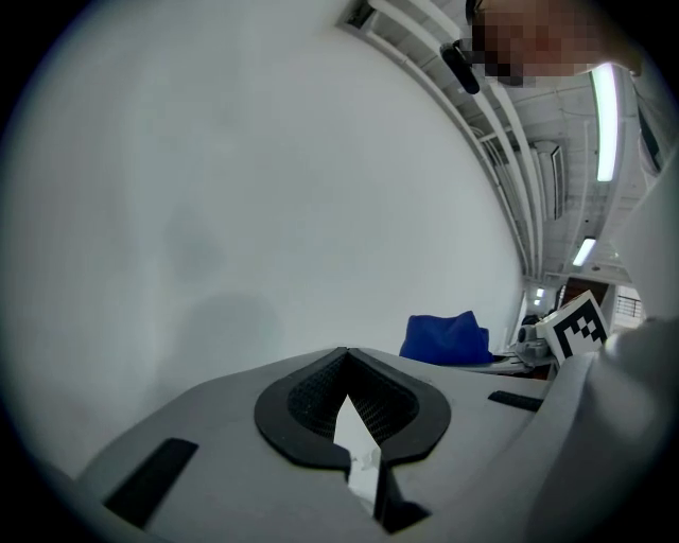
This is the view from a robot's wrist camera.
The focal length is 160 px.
Seen from the camera, the spot at pixel (x=258, y=225) lies at a depth of 0.463 m.
Seen from the camera, the spot at pixel (x=423, y=185) lies at a depth of 0.775 m.
Seen from the camera, the spot at pixel (x=281, y=135) lies at a depth of 0.438 m.
Seen from the camera, the spot at pixel (x=419, y=139) lies at a depth of 0.730 m.
Seen from the camera, the spot at pixel (x=221, y=212) lies at a depth of 0.402 m.
Seen from the camera, the spot at pixel (x=273, y=149) lies at a depth of 0.436 m.
The straight-line distance between the spot at pixel (x=419, y=139) and the spot at pixel (x=258, y=225) is 0.986 m.
Looking through the camera, the spot at pixel (x=305, y=265) is about 0.554 m away.
